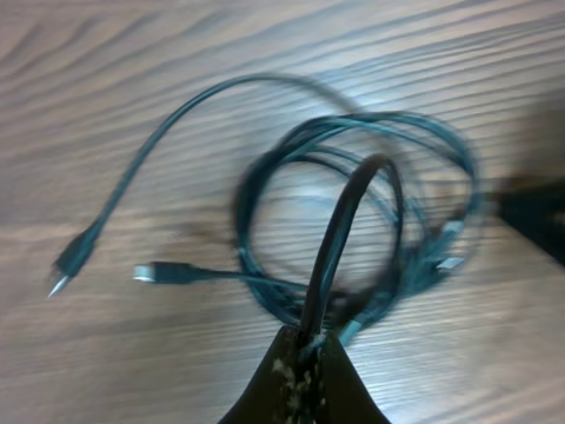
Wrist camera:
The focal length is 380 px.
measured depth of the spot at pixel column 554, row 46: 0.25 m
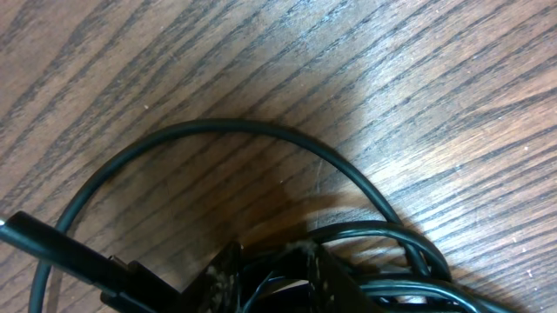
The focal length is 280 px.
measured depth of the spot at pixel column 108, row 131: 0.09 m
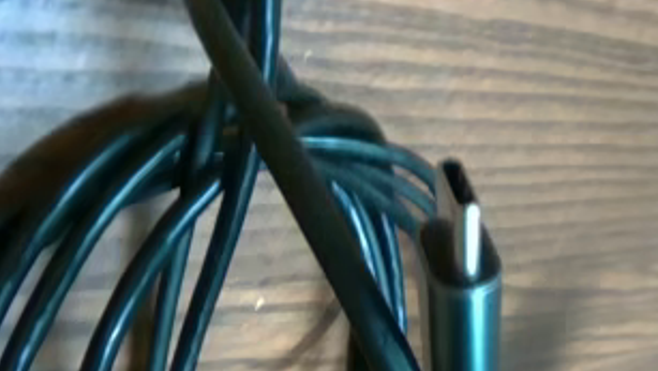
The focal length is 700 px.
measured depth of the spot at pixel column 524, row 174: 0.23 m
